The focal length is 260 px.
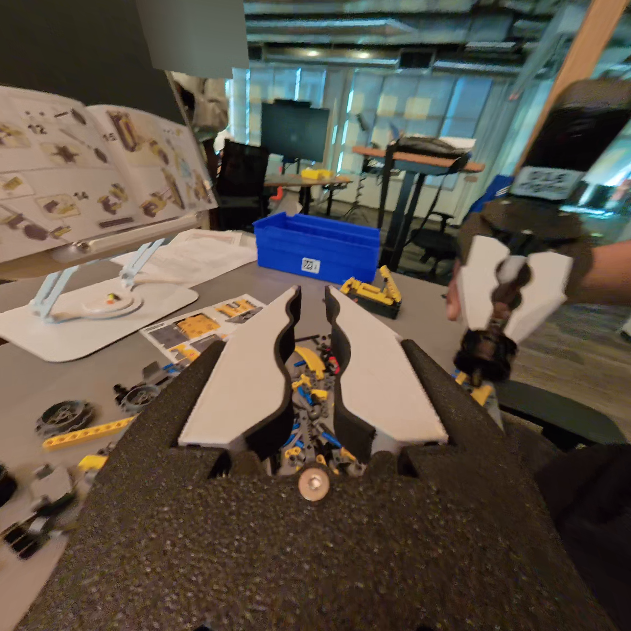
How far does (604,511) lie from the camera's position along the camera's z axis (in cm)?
24.5

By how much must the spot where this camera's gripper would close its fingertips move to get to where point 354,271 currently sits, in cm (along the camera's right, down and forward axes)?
(8.8, -8.5, 44.1)

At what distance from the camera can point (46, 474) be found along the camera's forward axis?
0.205 m

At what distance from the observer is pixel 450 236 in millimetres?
2373

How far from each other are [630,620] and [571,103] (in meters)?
0.373

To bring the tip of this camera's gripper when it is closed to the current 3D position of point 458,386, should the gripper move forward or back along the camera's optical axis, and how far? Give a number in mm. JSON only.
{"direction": "back", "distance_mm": 74}

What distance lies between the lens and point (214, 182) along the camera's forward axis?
188.5 cm

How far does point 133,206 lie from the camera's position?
0.318 meters

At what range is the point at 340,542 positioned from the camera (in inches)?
1.75

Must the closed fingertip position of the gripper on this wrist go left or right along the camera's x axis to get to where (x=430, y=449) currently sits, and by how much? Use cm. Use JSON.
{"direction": "right", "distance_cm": 2.7}

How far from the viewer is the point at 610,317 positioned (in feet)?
8.999

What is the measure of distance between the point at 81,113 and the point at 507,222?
0.426m

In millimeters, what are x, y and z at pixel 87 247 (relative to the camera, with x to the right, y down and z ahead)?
(-225, -67, 261)

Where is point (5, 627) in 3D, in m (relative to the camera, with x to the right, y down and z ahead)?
(-0.171, 0.172, 0.146)

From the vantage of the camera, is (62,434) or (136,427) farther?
(62,434)

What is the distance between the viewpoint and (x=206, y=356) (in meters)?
0.088

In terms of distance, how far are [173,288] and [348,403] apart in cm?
50.7

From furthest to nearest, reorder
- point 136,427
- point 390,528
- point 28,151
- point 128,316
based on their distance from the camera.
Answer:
point 128,316
point 28,151
point 136,427
point 390,528

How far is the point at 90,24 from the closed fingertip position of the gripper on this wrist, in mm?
426

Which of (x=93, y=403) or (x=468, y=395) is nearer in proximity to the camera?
(x=468, y=395)

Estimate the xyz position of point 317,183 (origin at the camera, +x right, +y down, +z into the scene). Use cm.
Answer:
(2.6, -190.0, 381.1)

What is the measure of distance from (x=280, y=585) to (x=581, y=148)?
0.927ft

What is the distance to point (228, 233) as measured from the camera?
0.847 metres

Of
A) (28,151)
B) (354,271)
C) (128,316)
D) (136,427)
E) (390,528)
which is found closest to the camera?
(390,528)

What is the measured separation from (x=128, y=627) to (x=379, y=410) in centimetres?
5.8

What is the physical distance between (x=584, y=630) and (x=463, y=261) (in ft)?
0.658

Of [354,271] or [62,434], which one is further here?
[354,271]
